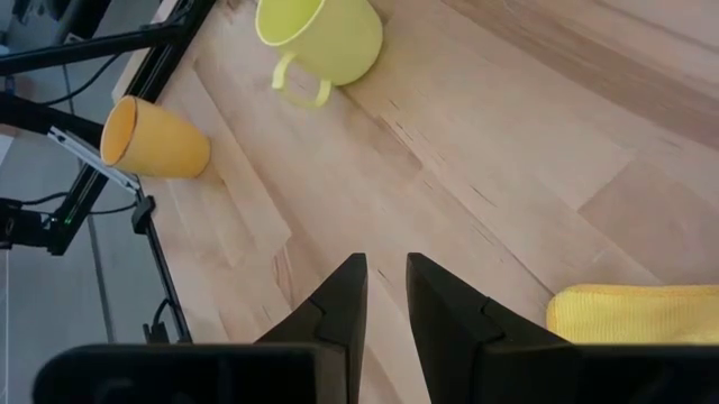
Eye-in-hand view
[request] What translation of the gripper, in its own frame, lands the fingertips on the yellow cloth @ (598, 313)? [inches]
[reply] 5.1 to the right, 3.0 down, 3.0 forward
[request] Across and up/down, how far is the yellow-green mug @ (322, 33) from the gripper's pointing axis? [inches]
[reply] 1.5 to the left, 3.2 up
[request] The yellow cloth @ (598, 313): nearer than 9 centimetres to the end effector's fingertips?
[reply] No
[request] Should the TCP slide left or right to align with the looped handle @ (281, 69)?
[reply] left
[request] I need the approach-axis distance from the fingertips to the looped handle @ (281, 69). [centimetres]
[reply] 23.3
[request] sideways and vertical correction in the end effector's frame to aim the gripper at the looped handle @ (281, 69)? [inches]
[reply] 2.9 to the left, 2.2 up
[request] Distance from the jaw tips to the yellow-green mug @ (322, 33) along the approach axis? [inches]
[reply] 8.9
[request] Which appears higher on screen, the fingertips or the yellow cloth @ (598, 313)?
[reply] The fingertips
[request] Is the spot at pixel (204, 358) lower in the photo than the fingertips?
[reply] Yes
